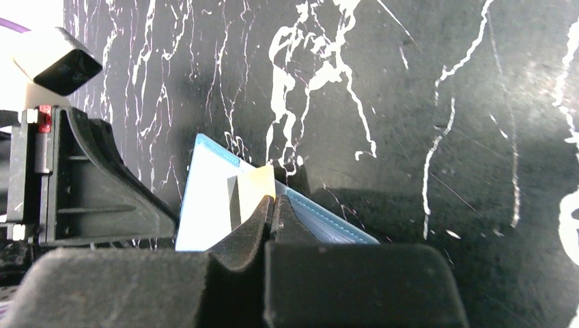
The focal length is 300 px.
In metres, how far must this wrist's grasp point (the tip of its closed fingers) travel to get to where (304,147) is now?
0.033

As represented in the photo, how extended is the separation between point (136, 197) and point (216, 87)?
0.345ft

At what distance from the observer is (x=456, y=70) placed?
0.107 m

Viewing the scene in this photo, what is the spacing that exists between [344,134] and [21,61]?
0.239m

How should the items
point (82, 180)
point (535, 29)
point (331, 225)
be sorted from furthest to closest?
point (82, 180), point (331, 225), point (535, 29)

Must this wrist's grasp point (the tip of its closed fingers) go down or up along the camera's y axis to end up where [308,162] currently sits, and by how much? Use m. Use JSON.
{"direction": "up", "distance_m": 0.020}

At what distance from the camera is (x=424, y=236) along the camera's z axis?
0.117 meters

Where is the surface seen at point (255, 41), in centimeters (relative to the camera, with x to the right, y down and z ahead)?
(-2.1, -7.7, 18.0)

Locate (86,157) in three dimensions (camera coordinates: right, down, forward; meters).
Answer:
(-0.152, -0.007, 0.218)

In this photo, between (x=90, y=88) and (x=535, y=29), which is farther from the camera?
(x=90, y=88)

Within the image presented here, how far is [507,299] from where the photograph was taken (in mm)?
99

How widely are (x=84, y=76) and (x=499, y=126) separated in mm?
291

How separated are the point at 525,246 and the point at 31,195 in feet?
0.914

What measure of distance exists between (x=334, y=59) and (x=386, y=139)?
48 millimetres

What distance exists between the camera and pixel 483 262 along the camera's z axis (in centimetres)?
10.3

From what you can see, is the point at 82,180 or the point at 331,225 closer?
the point at 331,225

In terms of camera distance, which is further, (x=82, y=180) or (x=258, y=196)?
(x=82, y=180)

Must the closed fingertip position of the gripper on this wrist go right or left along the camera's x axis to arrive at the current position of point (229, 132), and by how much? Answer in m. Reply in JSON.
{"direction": "left", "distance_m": 0.034}

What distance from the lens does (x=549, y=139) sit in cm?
9.0

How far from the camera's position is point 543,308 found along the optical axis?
93mm

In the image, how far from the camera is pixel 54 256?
33mm

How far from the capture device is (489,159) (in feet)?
0.332

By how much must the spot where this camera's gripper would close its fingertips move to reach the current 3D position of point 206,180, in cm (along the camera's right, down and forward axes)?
(-5.3, -0.8, 6.6)

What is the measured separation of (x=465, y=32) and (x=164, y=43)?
242 millimetres

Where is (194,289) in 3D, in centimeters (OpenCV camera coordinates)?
(-1.1, 1.4, 3.3)

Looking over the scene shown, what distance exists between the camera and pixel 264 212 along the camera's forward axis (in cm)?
11.6

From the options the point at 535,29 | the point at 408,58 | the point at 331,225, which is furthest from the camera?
the point at 331,225
